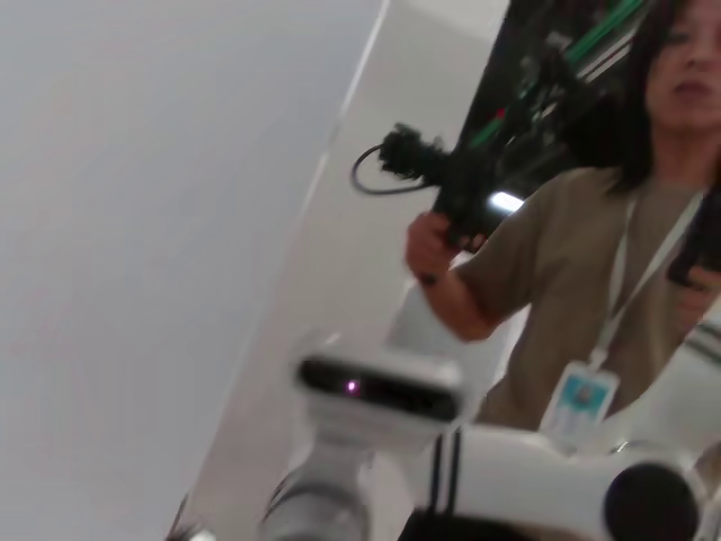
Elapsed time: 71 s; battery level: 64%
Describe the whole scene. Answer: The view is tilted, with a large pale surface filling the left side. On the right, a dark-haired person in a brown short-sleeved top, wearing a badge on a white lanyard, holds up black handheld devices. White robot parts with black details are in the foreground, one with a dark strip showing a small pinkish light.
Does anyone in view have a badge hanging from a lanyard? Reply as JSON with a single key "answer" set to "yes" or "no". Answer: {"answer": "yes"}
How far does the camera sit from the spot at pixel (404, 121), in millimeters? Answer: It's 1944 millimeters away.
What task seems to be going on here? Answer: Operating a robot with handheld devices
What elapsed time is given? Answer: 71 s
